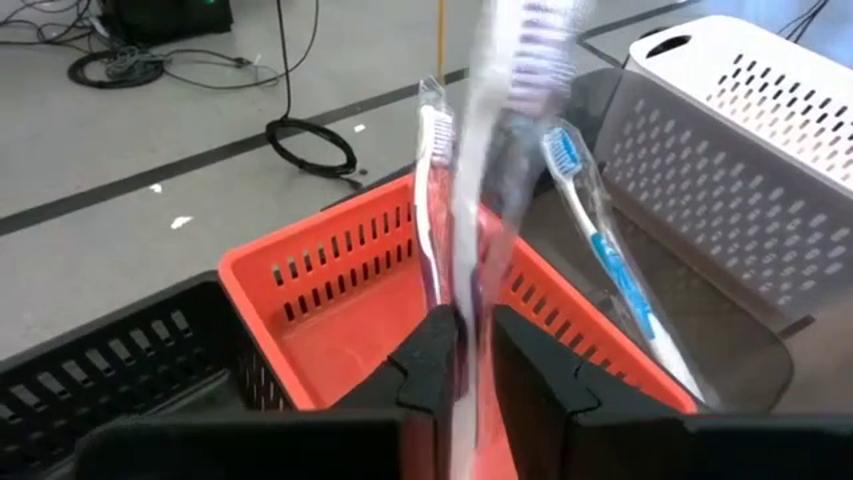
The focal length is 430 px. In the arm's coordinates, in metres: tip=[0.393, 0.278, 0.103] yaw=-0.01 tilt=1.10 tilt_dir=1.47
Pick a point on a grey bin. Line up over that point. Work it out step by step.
Grey bin: pixel (693, 307)
Going straight down, the gripper lands at: (470, 319)
Error right in the image ≈ 0.162 m
Error up in the image ≈ 0.083 m
Image right, in the arm's axes = (cos(yaw), sin(yaw)) = (cos(-0.01), sin(-0.01)) = (1.000, -0.010)
Image up, in the arm's axes = (-sin(yaw), cos(yaw)) = (0.010, 1.000)
Move = error right × image right + error up × image up = 0.162 × (1.000, -0.010) + 0.083 × (0.010, 1.000) = (0.163, 0.081) m
Target = tip + move = (0.393, 0.278) + (0.163, 0.081) = (0.556, 0.359) m
Distance to move = √(0.163² + 0.081²) = 0.182 m
Lined up to begin with (within 0.02 m)? 0.182 ≥ 0.02, so no
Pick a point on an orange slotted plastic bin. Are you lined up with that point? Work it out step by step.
Orange slotted plastic bin: pixel (345, 272)
Going straight down, the gripper lands at: (470, 319)
Error right in the image ≈ -0.039 m
Error up in the image ≈ 0.071 m
Image right, in the arm's axes = (cos(yaw), sin(yaw)) = (cos(-0.01), sin(-0.01)) = (1.000, -0.010)
Image up, in the arm's axes = (-sin(yaw), cos(yaw)) = (0.010, 1.000)
Move = error right × image right + error up × image up = -0.039 × (1.000, -0.010) + 0.071 × (0.010, 1.000) = (-0.038, 0.071) m
Target = tip + move = (0.393, 0.278) + (-0.038, 0.071) = (0.355, 0.349) m
Distance to move = √((-0.038)² + 0.071²) = 0.081 m
Lined up (within 0.02 m)? 0.081 ≥ 0.02, so no
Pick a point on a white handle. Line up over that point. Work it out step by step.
White handle: pixel (465, 220)
Going straight down, the gripper lands at: (470, 319)
Error right in the image ≈ -0.003 m
Error up in the image ≈ 0.017 m
Image right, in the arm's axes = (cos(yaw), sin(yaw)) = (cos(-0.01), sin(-0.01)) = (1.000, -0.010)
Image up, in the arm's axes = (-sin(yaw), cos(yaw)) = (0.010, 1.000)
Move = error right × image right + error up × image up = -0.003 × (1.000, -0.010) + 0.017 × (0.010, 1.000) = (-0.003, 0.017) m
Target = tip + move = (0.393, 0.278) + (-0.003, 0.017) = (0.390, 0.295) m
Distance to move = √((-0.003)² + 0.017²) = 0.017 m
Lined up to begin with (within 0.02 m)? 0.017 < 0.02, so yes
